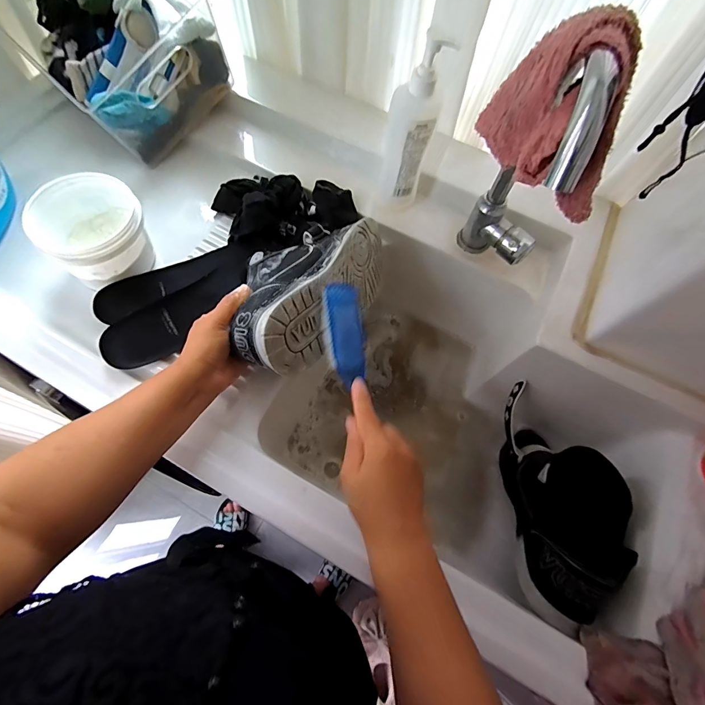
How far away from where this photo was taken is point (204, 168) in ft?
2.241

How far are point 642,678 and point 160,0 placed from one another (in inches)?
38.43

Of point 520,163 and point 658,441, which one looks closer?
point 520,163

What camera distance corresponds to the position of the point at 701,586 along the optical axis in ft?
1.332

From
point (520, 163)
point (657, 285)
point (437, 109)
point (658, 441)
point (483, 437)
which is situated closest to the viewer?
point (520, 163)

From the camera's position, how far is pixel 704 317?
41.3 cm

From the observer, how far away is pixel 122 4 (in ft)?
1.667

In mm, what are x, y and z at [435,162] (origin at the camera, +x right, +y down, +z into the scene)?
(145, -337, 681)

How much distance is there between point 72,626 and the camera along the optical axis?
190mm

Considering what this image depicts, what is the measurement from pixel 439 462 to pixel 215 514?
2.886ft

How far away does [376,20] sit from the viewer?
52.5cm

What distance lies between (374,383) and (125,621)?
480 millimetres

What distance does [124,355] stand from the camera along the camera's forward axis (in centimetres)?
44.8

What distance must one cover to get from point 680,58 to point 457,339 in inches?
16.89

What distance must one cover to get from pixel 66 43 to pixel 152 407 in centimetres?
59.5

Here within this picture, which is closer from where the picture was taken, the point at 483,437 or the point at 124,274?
the point at 124,274

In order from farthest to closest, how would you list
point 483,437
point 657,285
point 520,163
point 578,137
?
1. point 483,437
2. point 657,285
3. point 520,163
4. point 578,137

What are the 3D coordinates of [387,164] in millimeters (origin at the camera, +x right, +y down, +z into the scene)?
(48, -264, 537)

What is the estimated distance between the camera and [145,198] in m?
0.631

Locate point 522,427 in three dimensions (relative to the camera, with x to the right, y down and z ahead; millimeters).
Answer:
(270, 119, 633)

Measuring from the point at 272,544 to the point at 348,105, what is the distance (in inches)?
46.91

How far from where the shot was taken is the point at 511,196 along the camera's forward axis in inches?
22.67
